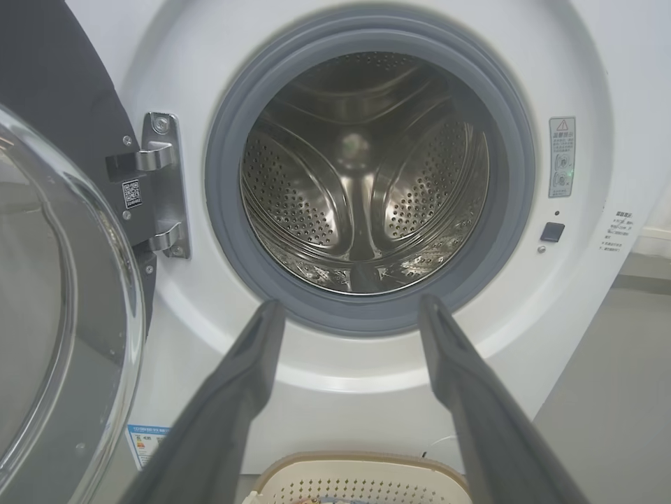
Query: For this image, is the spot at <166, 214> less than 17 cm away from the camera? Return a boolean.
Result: false
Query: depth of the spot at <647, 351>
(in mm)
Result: 945 mm
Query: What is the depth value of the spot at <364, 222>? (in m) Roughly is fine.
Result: 0.74 m
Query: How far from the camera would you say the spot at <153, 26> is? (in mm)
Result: 271 mm
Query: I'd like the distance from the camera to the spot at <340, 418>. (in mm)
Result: 463 mm
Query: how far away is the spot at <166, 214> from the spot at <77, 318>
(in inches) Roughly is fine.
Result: 5 in
